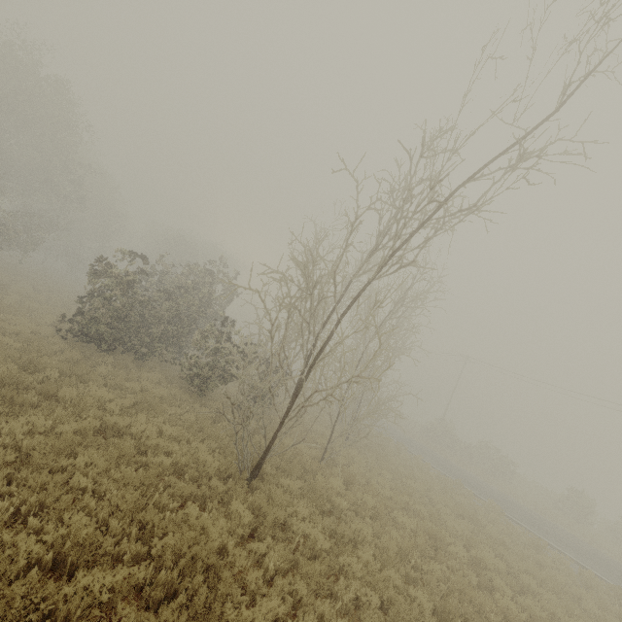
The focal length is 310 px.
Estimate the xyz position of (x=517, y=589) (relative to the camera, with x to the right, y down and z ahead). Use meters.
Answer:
(5.87, 7.92, 8.84)

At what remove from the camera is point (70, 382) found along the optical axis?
390 inches

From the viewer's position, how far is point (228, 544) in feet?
18.1

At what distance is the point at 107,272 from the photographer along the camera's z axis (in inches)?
560

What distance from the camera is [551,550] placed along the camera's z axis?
14930mm

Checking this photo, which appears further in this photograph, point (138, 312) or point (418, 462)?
point (418, 462)

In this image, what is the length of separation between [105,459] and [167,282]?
53.1 ft

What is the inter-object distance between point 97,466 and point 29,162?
32.2 metres

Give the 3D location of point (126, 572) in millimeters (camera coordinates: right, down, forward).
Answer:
(-2424, 3448, 4094)

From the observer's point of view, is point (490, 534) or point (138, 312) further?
point (138, 312)

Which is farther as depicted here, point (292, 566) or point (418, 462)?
point (418, 462)

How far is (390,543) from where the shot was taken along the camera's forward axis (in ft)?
26.3

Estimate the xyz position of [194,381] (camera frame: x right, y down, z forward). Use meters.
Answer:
(-5.08, 3.08, 13.61)

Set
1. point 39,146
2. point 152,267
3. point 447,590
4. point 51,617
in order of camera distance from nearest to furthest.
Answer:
point 51,617, point 447,590, point 152,267, point 39,146

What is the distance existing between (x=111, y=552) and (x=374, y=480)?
37.9 ft

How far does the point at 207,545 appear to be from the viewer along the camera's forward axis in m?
5.06

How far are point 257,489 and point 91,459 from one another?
4.15 meters

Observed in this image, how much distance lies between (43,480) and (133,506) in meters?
1.47

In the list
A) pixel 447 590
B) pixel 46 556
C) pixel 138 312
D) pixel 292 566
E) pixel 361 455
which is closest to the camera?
pixel 46 556

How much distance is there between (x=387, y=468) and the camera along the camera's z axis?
16.3 m

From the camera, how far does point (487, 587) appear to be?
8648 millimetres
